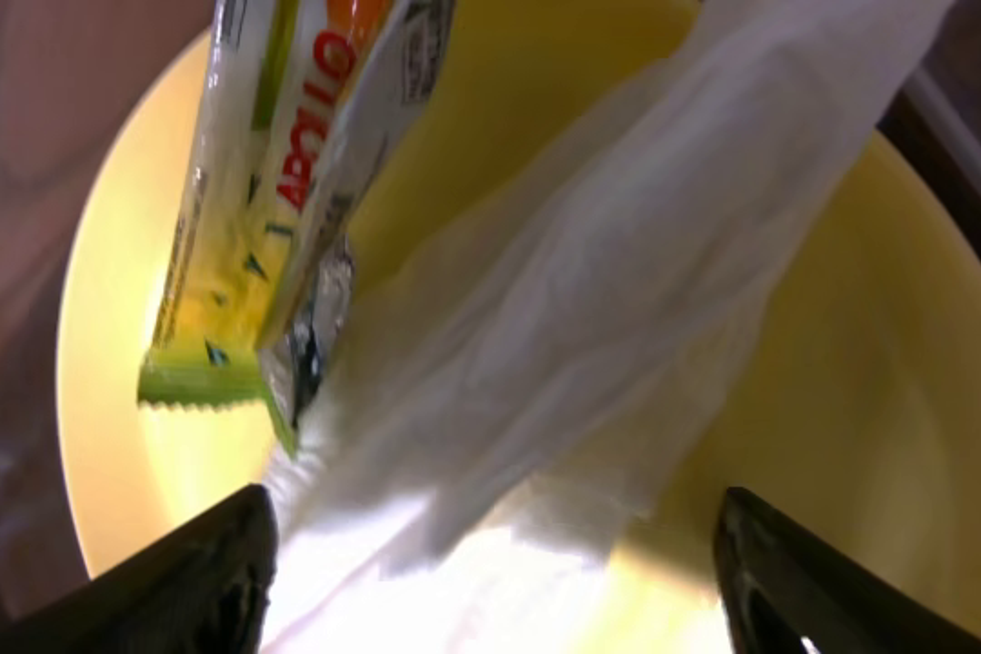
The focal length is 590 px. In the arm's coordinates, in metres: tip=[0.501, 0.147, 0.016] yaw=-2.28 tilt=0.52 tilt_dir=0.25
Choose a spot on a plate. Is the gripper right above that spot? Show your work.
Plate: pixel (883, 433)
Where the gripper would land: (533, 493)
Offset right in the image ~ 0.055 m
Offset up in the image ~ 0.021 m
Image right, in the arm's axes = (cos(yaw), sin(yaw)) = (cos(-2.28), sin(-2.28)) = (-0.651, -0.759)
Image up, in the arm's axes = (-sin(yaw), cos(yaw)) = (0.759, -0.651)
Move = offset right * image right + offset up * image up = 0.055 * (-0.651, -0.759) + 0.021 * (0.759, -0.651) = (-0.020, -0.055) m
New position = tip + move = (0.501, 0.147) + (-0.020, -0.055) = (0.481, 0.092) m
Length of the move = sqrt((-0.020)**2 + (-0.055)**2) = 0.059 m
Lined up (within 0.02 m)? 0.059 >= 0.02, so no
